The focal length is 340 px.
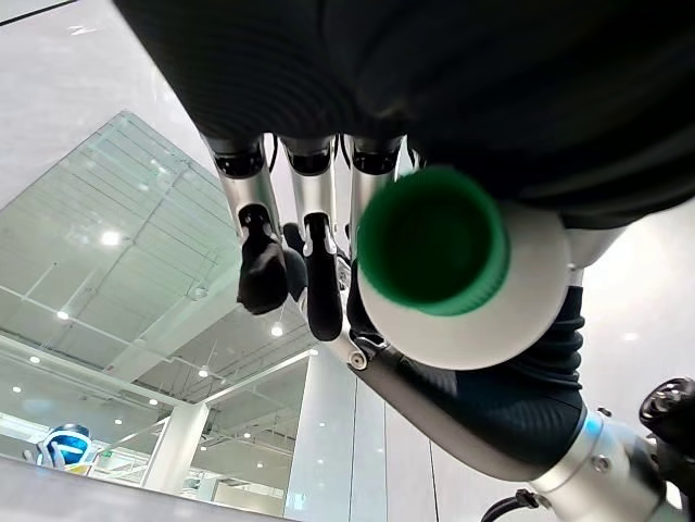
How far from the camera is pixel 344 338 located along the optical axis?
0.546 feet

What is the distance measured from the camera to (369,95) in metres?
0.061

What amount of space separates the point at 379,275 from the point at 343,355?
0.091 meters

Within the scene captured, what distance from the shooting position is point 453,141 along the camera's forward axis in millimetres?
65

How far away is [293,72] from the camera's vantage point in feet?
0.173

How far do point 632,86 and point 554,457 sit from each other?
0.524 feet

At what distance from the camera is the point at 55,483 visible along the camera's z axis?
37.1cm

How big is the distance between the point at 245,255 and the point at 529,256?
0.098 metres

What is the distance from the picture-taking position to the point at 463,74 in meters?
0.047

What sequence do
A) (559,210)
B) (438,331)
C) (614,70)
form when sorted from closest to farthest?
1. (614,70)
2. (559,210)
3. (438,331)

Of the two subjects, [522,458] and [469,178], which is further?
[522,458]

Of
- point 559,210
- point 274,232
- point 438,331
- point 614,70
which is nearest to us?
point 614,70

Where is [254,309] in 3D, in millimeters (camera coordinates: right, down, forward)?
(-36, 10, 122)

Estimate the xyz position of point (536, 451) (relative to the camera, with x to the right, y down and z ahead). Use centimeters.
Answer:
(8.2, 7.7, 15.5)

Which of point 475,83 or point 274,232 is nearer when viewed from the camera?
point 475,83

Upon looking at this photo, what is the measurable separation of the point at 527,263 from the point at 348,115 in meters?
0.052

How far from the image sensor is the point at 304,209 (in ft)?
0.482

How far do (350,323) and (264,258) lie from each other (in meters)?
0.055

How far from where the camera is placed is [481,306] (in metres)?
0.084

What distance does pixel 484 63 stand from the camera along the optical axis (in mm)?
45

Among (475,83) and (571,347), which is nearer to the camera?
(475,83)

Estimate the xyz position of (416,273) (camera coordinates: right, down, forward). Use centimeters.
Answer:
(1.5, -0.2, 8.3)

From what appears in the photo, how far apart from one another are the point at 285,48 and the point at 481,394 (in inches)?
6.49
